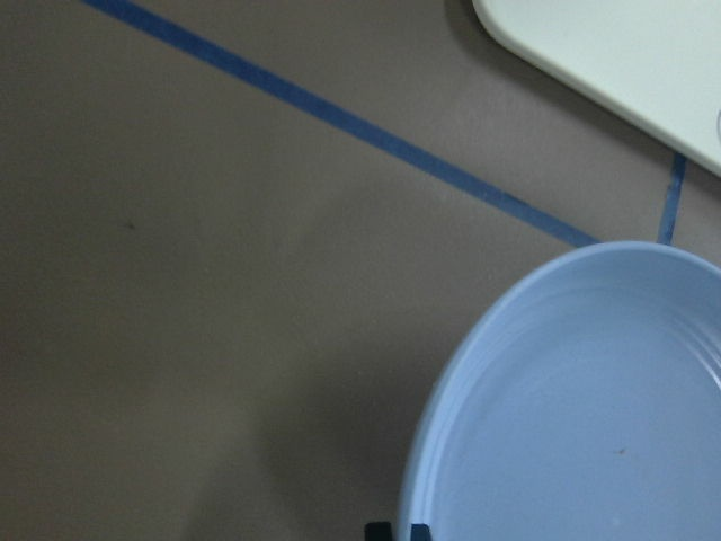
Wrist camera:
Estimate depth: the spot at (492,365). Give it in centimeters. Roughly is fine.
It's 18 centimeters away.

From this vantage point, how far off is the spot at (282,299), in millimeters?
Its depth is about 220 millimeters.

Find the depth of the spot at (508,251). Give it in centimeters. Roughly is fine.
Approximately 26 centimeters.

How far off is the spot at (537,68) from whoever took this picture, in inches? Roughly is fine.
Maybe 11 inches.

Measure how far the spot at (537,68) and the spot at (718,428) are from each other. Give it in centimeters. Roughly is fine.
I'd say 19 centimeters.

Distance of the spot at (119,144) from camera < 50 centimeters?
yes

